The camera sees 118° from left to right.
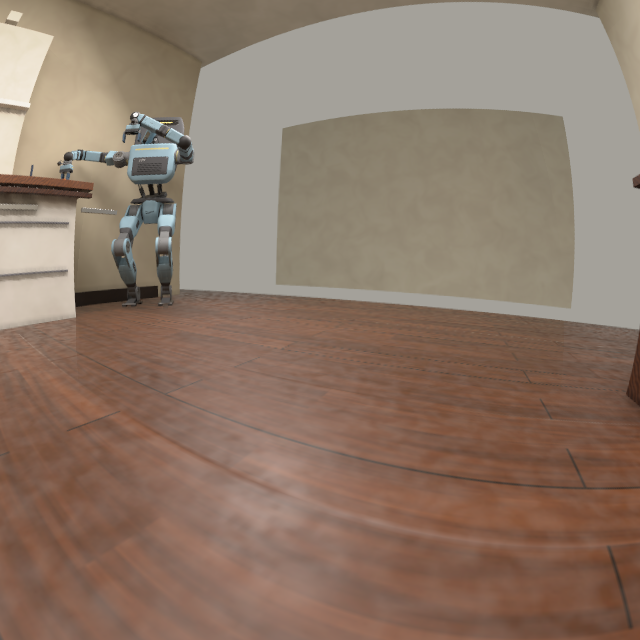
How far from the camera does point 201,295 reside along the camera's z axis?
3148mm

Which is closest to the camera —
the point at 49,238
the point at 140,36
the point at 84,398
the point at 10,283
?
the point at 84,398

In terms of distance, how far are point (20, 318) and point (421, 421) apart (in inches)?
81.19

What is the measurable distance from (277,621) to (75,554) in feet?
0.746

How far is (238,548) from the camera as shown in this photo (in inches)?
10.41

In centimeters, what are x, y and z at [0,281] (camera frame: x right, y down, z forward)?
(-179.1, -21.6, 107.2)

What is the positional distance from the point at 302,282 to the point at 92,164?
3.784 metres

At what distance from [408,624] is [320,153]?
18.354 feet

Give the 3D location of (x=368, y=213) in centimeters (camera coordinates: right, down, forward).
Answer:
(75.8, -166.5, 463.1)

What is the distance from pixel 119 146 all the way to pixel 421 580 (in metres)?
3.412

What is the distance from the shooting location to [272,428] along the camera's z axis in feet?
1.792

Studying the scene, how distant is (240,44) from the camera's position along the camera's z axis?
2517 millimetres

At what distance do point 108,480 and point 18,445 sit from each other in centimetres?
23.1

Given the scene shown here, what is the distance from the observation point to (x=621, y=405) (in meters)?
0.533

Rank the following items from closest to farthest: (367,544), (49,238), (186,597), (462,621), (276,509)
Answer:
(462,621) < (186,597) < (367,544) < (276,509) < (49,238)

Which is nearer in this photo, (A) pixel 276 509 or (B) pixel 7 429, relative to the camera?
(A) pixel 276 509

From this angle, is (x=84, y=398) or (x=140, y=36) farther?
(x=140, y=36)

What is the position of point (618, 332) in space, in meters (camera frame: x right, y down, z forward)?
(2.335, 0.098, 1.634)

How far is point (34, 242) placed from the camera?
1.245m

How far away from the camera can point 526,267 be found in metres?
3.721

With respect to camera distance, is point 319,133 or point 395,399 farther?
point 319,133

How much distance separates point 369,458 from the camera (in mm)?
457

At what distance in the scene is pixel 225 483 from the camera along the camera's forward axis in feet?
1.236
